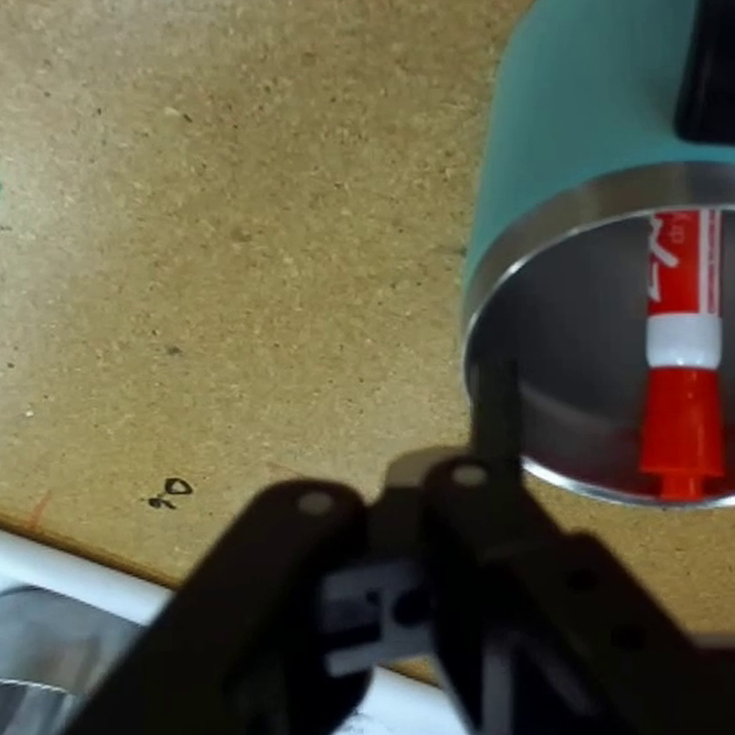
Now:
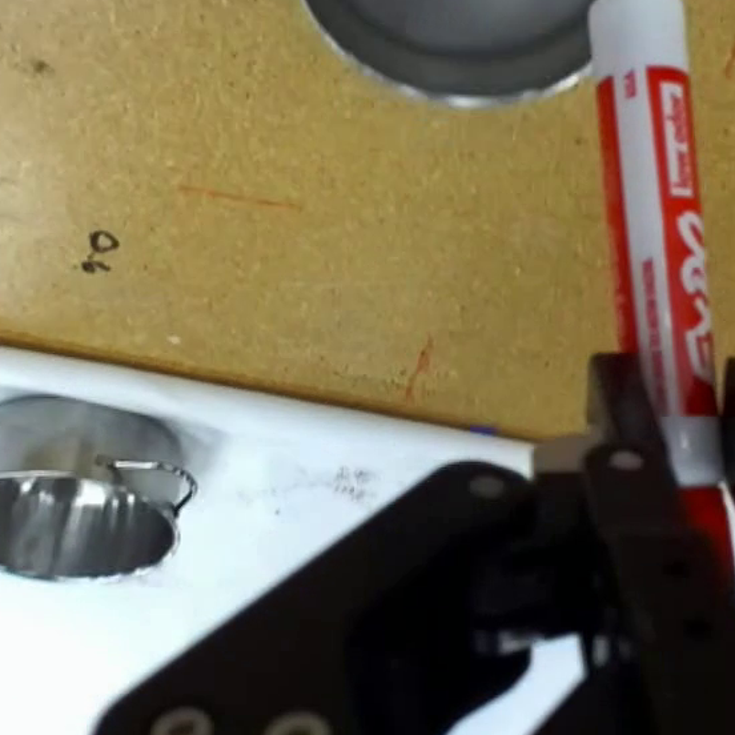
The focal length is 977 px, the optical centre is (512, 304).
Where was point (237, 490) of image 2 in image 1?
hidden
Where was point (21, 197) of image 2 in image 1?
[113, 439]
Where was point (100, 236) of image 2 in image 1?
[176, 482]
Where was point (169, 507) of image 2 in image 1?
out of view
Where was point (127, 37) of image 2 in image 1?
[264, 347]
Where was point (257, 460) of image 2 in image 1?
hidden
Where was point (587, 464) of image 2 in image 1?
on the gripper
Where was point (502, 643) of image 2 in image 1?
on the gripper
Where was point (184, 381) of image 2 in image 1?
hidden
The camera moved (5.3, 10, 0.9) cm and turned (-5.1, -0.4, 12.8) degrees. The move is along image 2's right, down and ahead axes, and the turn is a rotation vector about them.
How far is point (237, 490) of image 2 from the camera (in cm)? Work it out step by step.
In image 1: hidden, so can't triangulate
Estimated depth ~ 58.7 cm
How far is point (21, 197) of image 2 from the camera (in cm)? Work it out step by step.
In image 1: (113, 439)
Lens distortion: small
Corrected for the turn = (113, 439) rotated by (5.1, 0.4, -12.8) degrees = (155, 434)
Parallax in y = 434 - 197 = 237 px
Pixels from centre = 434 - 304 = 130 px
Depth = (focal length * move down - pixels from centre * move ahead) / parallax = (977 * 10 - 130 * 0.9) / 237 = (9770 - 117) / 237 = 9653 / 237 = 40.7 cm
